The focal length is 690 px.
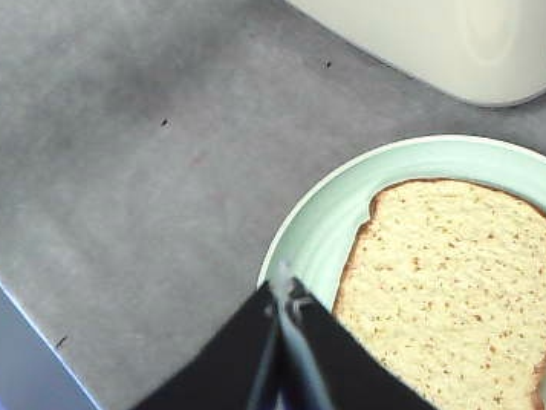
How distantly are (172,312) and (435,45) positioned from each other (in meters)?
0.220

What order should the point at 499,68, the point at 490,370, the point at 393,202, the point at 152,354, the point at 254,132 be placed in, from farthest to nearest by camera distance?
the point at 254,132 > the point at 152,354 > the point at 393,202 > the point at 499,68 > the point at 490,370

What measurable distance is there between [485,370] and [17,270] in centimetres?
30.5

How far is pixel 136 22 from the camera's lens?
0.528 m

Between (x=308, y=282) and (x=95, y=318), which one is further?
(x=95, y=318)

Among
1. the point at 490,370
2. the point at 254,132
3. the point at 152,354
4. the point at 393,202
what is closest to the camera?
the point at 490,370

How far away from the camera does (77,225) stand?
46.8 centimetres

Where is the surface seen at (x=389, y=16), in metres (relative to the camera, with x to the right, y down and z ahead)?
(0.064, -0.104, 0.374)

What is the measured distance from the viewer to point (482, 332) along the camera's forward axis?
34.4 cm

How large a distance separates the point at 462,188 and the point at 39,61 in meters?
0.346

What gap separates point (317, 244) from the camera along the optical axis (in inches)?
15.66

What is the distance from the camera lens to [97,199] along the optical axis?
1.550 ft

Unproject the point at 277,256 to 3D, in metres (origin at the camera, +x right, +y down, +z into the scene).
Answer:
(0.003, 0.029, 0.395)

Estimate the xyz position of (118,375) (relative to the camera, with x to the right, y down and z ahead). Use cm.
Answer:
(-9.1, 10.1, 41.8)

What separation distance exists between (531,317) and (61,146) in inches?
13.22

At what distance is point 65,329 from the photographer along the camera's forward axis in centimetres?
44.1

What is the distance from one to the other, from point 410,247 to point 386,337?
0.166 ft

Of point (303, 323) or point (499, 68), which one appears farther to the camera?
point (499, 68)

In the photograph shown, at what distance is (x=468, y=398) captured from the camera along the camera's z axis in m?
0.334

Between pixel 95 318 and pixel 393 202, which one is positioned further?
pixel 95 318

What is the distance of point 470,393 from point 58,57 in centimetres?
38.9

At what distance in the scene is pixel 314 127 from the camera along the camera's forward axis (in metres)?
0.446

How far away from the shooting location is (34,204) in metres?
0.485
